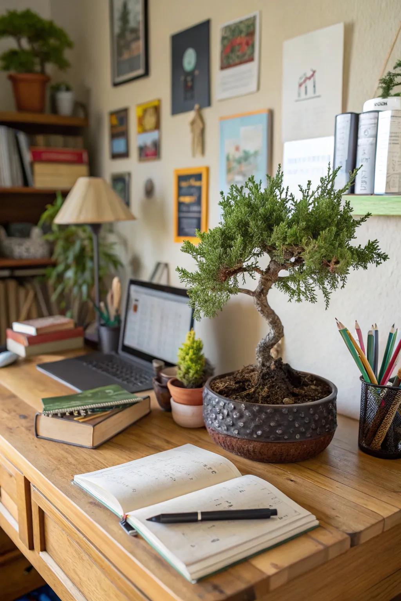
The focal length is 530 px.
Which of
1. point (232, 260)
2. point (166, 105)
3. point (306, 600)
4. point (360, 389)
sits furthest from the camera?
point (166, 105)

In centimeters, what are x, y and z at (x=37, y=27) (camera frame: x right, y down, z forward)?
(-62, -104, 203)

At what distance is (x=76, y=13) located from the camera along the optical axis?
226 cm

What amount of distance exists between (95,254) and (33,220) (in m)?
0.65

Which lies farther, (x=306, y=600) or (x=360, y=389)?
(x=360, y=389)

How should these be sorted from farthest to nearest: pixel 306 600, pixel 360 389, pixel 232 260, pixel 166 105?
pixel 166 105
pixel 360 389
pixel 232 260
pixel 306 600

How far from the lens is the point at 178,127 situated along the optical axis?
1.76 m

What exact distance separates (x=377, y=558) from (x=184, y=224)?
3.84 feet

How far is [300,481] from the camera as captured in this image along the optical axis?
0.96 m

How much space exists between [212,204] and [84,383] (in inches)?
25.9

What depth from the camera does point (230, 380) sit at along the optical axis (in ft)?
3.76

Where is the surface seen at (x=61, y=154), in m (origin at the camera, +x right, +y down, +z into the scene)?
(-0.57, -0.59, 2.18)

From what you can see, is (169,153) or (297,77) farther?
(169,153)

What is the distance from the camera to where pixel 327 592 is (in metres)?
0.84

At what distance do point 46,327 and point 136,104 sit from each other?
2.87 ft

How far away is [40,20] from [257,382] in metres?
1.71

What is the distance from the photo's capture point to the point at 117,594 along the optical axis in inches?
31.7

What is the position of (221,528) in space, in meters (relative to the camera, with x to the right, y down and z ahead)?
(0.03, 0.34, 0.79)

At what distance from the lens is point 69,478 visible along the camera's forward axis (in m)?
0.98

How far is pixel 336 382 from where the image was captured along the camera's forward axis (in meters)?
1.33

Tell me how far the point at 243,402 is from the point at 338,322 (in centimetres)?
24

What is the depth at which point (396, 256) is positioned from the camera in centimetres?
116

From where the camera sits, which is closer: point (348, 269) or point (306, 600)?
point (306, 600)
